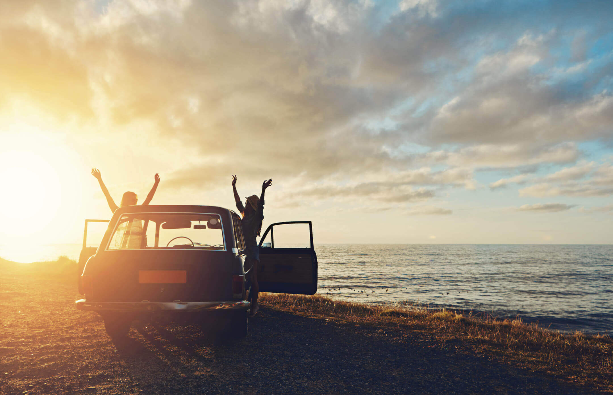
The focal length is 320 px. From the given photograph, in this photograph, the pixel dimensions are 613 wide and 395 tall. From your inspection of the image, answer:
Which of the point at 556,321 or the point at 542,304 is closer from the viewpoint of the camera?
the point at 556,321

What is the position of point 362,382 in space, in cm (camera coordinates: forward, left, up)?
(377, -65, -217)

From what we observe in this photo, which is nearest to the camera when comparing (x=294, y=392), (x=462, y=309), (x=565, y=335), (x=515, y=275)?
(x=294, y=392)

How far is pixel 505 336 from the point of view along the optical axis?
641 centimetres

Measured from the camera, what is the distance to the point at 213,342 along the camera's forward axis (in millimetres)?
5020

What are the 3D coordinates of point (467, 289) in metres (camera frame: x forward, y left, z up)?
(26.36, -13.15, -7.50)

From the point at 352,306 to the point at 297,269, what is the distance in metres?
3.33

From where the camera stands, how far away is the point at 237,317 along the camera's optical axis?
185 inches

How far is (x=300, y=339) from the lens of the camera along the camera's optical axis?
5578 mm

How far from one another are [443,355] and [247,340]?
3.10m

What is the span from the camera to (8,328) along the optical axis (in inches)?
234

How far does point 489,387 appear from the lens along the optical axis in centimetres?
378

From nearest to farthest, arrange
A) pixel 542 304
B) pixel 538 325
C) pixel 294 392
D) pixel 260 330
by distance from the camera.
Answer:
pixel 294 392 → pixel 260 330 → pixel 538 325 → pixel 542 304

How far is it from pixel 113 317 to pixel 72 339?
1.43 m

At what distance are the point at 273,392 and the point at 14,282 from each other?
44.3ft

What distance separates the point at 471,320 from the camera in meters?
9.62

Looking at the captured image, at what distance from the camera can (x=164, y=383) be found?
140 inches

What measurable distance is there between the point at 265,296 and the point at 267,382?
6867 mm

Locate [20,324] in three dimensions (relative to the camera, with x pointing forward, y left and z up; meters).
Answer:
(6.27, 5.56, -2.46)

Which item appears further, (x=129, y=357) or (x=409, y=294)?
(x=409, y=294)

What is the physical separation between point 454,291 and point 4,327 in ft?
84.3

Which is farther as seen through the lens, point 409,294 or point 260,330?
point 409,294

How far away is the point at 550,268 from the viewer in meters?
50.8
